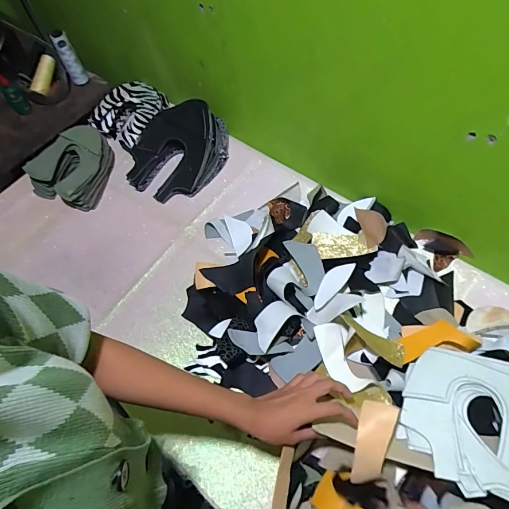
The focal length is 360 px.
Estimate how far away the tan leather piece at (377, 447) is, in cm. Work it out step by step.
Opposite edges: (382, 402), (361, 483)
Actual size ≈ 11.0 cm
Size in pixels = √((382 − 361)² + (483 − 402)²) = 84 px
Distance from the camera = focal length × actual size / size in pixels = 360 × 11.0 / 84 = 47.1 cm
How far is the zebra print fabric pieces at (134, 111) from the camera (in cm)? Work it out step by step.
Opposite edges: (151, 85), (105, 136)
Actual size ≈ 17.1 cm
Size in pixels = √((151 − 105)² + (136 − 85)²) = 69 px
Distance from the camera = focal length × actual size / size in pixels = 360 × 17.1 / 69 = 89.2 cm
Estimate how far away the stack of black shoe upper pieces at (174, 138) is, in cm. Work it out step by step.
Opposite edges: (209, 107), (136, 189)
Actual size ≈ 25.5 cm
Size in pixels = √((209 − 136)² + (189 − 107)²) = 110 px
Distance from the camera = focal length × actual size / size in pixels = 360 × 25.5 / 110 = 83.5 cm
